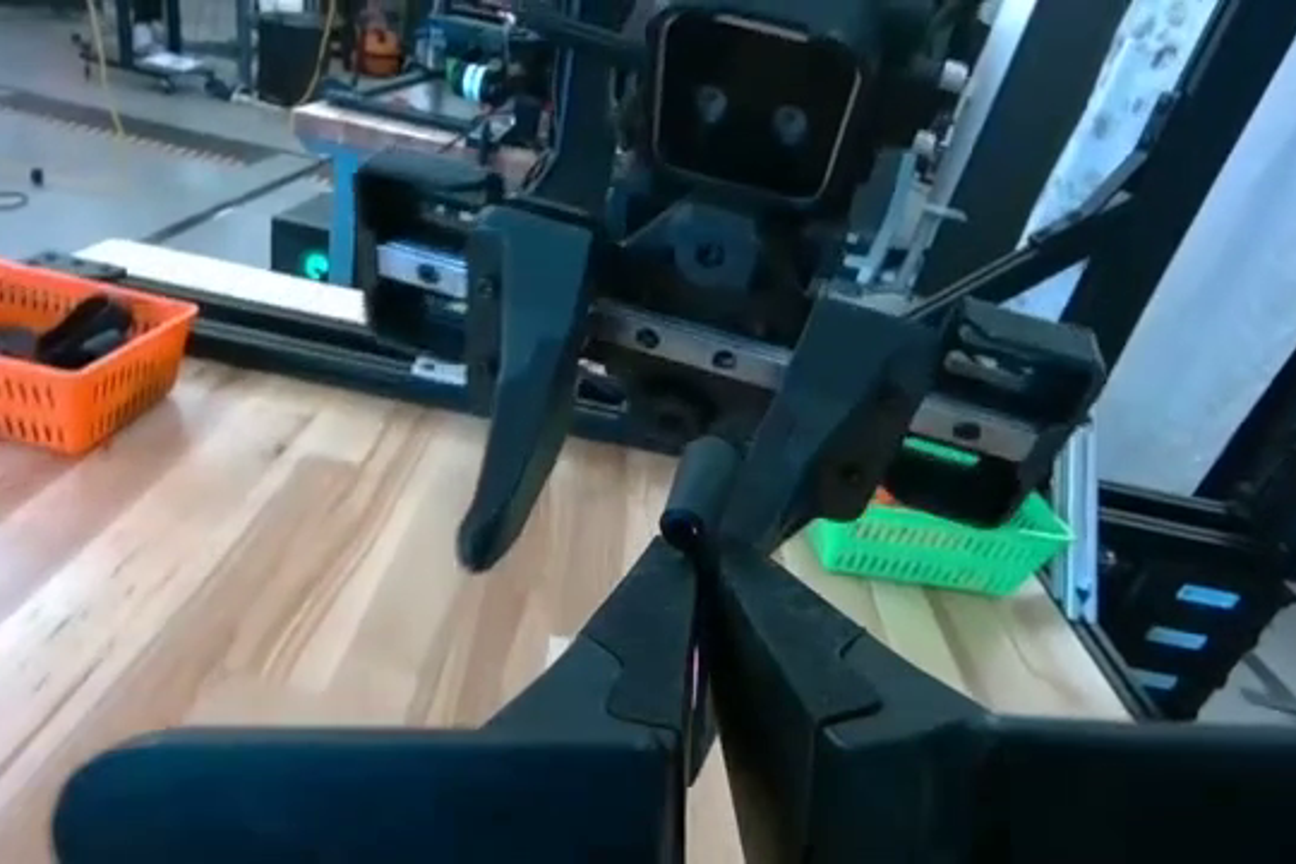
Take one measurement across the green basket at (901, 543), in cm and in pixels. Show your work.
Physical size: about 14.8 cm
Edge pixels: (820, 556), (1069, 541)
Size in the image = sqrt((1069 - 820)^2 + (556 - 541)^2) = 249 px
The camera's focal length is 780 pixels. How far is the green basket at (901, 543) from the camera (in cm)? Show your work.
Distance from the camera = focal length * physical size / size in the image = 780 * 14.8 / 249 = 46.4 cm
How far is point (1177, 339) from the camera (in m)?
2.50
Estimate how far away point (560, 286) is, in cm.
17.0
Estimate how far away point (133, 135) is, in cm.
409.3
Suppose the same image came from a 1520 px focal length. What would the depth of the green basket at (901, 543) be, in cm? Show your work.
Distance from the camera = focal length * physical size / size in the image = 1520 * 14.8 / 249 = 90.3 cm
